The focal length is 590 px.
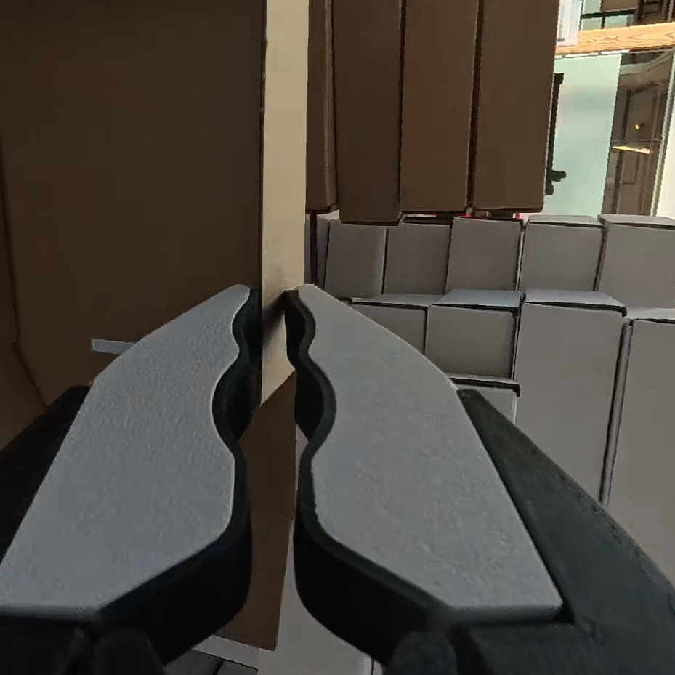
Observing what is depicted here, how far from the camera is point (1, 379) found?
0.580 ft

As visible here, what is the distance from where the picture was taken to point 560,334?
352 mm

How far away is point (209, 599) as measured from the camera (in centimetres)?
7.1

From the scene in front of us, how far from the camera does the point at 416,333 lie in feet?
1.291

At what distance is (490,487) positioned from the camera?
0.265ft

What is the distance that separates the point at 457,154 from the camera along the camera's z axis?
0.361 metres

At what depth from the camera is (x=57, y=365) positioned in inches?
7.27

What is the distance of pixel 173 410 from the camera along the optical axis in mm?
88

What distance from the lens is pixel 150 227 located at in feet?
0.537
